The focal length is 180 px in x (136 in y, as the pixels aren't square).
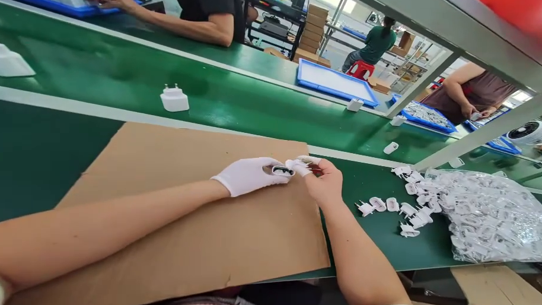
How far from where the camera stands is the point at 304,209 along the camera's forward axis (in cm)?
37.7

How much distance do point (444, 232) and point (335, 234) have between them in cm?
35.8

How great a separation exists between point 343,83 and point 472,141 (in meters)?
0.772

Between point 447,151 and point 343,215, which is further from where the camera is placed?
point 447,151

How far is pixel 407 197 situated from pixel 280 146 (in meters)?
0.408

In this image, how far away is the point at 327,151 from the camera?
499 millimetres

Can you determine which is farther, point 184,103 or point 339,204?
point 184,103

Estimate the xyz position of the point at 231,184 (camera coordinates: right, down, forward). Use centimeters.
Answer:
(-6.1, 7.2, 34.4)

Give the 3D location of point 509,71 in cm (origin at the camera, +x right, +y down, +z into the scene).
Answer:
(47.1, -22.5, 25.5)

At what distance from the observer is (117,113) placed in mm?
527

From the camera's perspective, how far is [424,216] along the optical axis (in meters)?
0.375

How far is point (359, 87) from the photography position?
0.962m

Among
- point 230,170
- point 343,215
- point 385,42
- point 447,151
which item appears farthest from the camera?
point 385,42

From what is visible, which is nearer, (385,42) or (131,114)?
(131,114)

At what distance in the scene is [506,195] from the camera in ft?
1.173

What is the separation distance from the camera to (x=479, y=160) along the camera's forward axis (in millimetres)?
1221

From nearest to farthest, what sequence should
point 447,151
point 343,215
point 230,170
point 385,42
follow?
point 343,215 < point 230,170 < point 447,151 < point 385,42

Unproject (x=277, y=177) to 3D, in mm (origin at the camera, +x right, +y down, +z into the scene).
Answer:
(15, 68, 384)

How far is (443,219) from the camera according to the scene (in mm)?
381

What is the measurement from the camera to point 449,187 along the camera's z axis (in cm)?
44.9

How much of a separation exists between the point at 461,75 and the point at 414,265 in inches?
55.49

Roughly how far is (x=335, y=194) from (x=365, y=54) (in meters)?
3.365

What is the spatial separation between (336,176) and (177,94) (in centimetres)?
43.6
